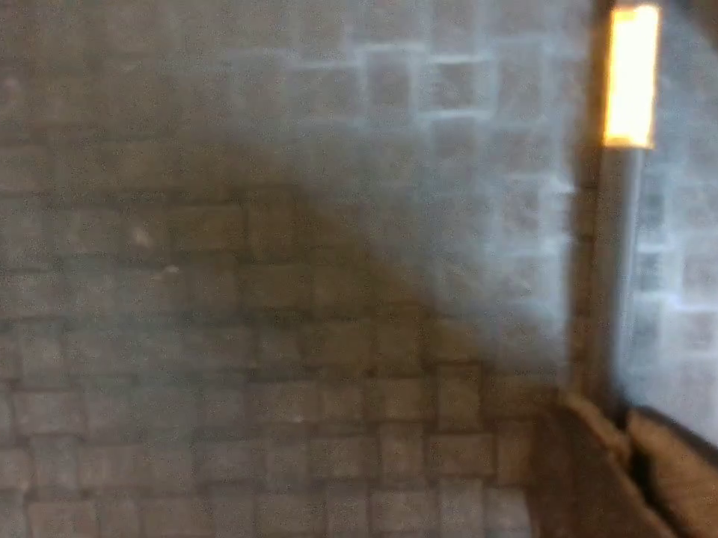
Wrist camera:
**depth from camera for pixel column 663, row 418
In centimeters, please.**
From the lens, pixel column 663, row 418 is about 10.4 centimeters away.

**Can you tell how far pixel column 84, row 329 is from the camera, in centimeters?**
By my estimate, pixel column 84, row 329 is 11.8 centimeters from the camera.

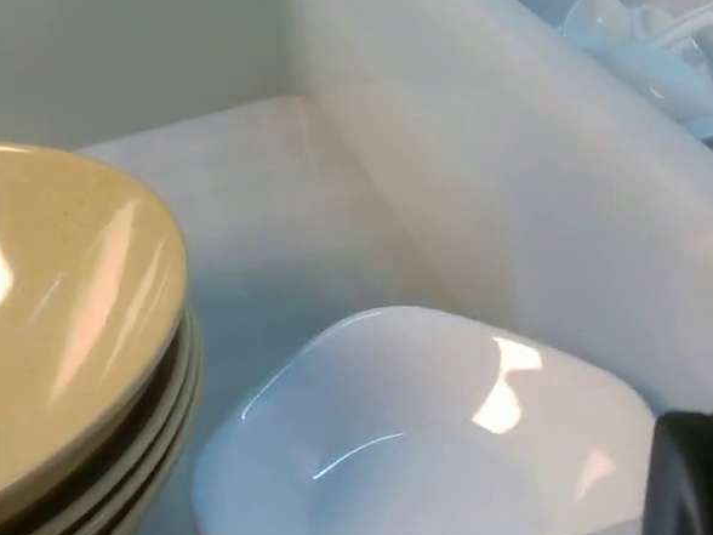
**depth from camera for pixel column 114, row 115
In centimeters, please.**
From the lens, pixel column 114, row 115 is about 65.7 centimeters away.

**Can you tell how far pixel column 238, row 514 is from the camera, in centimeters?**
By my estimate, pixel column 238, row 514 is 34.7 centimeters from the camera.

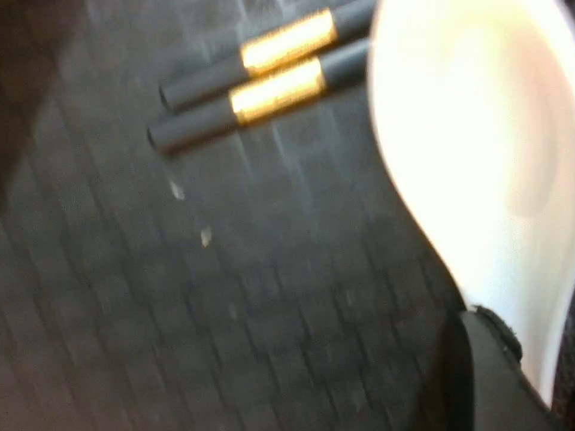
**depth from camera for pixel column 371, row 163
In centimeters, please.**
From the lens, pixel column 371, row 163 is about 11.5 centimeters away.

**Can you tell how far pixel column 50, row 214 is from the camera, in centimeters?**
By my estimate, pixel column 50, row 214 is 12.0 centimeters from the camera.

